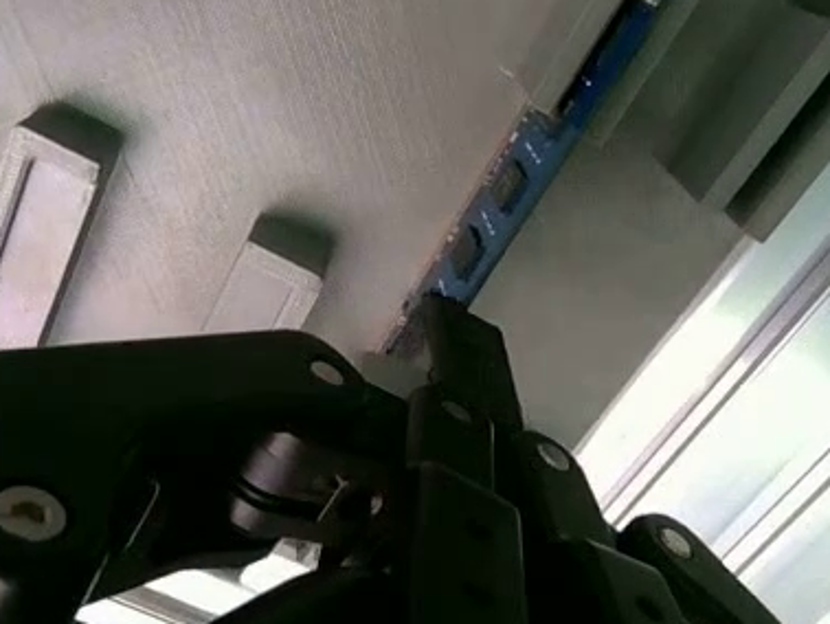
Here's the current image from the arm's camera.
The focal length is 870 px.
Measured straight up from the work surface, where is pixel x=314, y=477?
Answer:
8.4 cm
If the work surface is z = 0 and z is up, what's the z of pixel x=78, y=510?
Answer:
11.3 cm
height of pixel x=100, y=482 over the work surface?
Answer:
10.9 cm
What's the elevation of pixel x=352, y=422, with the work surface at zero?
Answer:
7.6 cm
